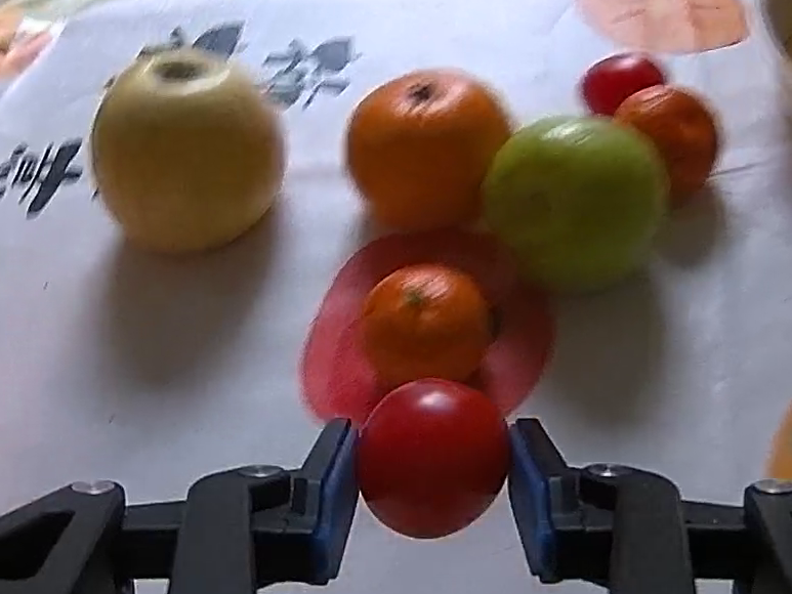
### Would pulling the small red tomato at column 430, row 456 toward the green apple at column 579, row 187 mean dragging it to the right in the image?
Yes.

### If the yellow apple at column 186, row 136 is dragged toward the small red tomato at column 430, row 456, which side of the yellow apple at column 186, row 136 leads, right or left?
Right.

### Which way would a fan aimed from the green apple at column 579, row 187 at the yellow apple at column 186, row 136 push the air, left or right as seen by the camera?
Left.

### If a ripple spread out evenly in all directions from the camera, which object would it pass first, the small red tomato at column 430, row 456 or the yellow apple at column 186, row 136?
The small red tomato.

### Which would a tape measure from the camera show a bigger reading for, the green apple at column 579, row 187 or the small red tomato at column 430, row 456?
The green apple.

